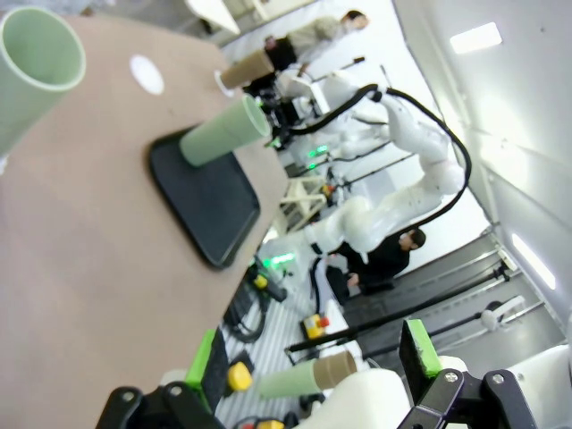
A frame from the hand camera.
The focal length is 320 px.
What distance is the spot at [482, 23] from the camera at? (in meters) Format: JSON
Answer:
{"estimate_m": 2.07}
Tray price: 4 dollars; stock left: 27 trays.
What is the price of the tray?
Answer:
4 dollars
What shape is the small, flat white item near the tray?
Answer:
Round
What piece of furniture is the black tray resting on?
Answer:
Table
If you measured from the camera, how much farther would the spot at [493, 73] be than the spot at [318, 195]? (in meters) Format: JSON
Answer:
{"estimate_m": 0.40}
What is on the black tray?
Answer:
A pale green cup
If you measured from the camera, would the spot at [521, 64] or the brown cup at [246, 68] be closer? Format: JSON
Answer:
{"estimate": "brown cup at [246, 68]"}
